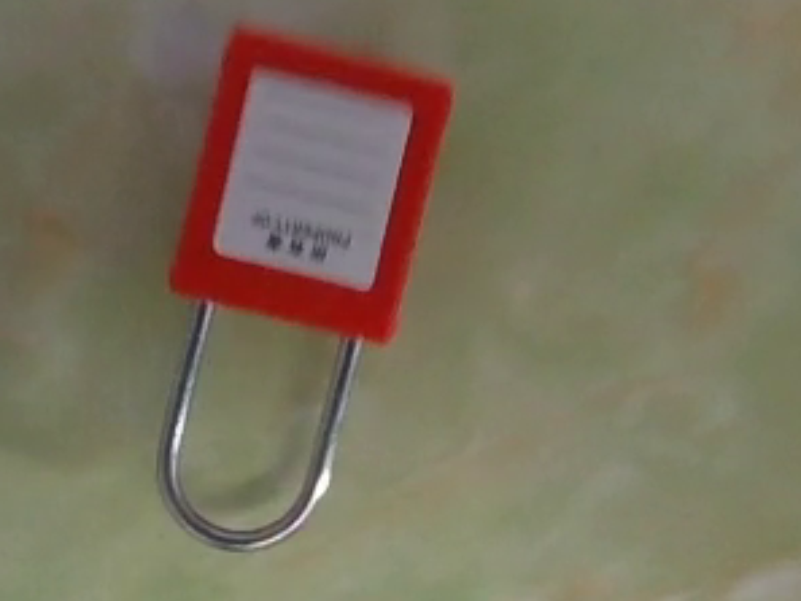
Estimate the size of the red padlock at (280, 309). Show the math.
Actual span ≈ 8.9 cm
Edge pixels: (222, 548), (343, 56)
Span in pixels = √((343 - 222)² + (548 - 56)²) = 507 px
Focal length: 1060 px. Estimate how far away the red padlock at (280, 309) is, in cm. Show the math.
Distance from the camera = focal length · actual span / span in pixels = 1060 · 8.9 / 507 = 18.6 cm
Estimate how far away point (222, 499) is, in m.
0.196
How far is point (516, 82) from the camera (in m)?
0.194
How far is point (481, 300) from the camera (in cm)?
19.6
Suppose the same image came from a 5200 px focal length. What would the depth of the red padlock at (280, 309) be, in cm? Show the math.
Distance from the camera = focal length · actual span / span in pixels = 5200 · 8.9 / 507 = 91.3 cm
